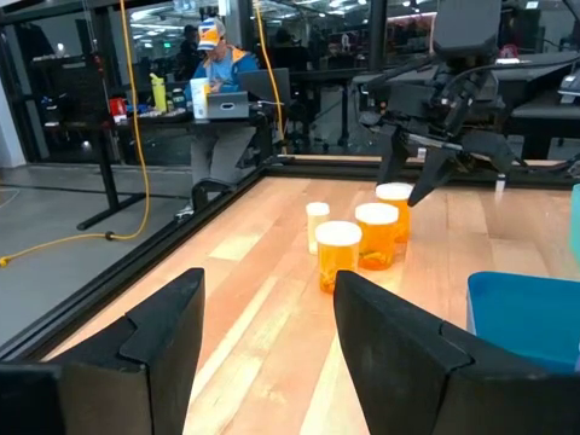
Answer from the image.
[INFO] left-right and up-down from the tool axis to the blue bin located at (532,313): 8.4 in right, then 4.3 in down
[INFO] the white cap located at (376,213) lateral side vs the fingertips: right
